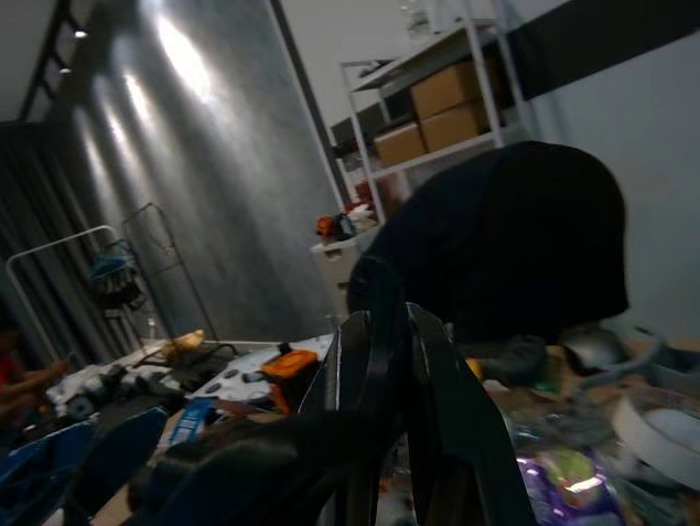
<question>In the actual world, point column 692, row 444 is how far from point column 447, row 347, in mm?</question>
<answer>Best guess: 350 millimeters.</answer>
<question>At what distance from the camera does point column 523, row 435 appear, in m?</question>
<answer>Around 0.409 meters.</answer>
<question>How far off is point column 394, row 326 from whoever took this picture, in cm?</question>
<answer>Looks like 8.1 centimeters.</answer>
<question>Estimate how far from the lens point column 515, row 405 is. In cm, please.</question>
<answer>That's 47.5 centimeters.</answer>
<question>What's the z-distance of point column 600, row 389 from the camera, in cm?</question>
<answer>I'd say 45.2 centimeters.</answer>
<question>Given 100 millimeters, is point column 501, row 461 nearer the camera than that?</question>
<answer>yes</answer>
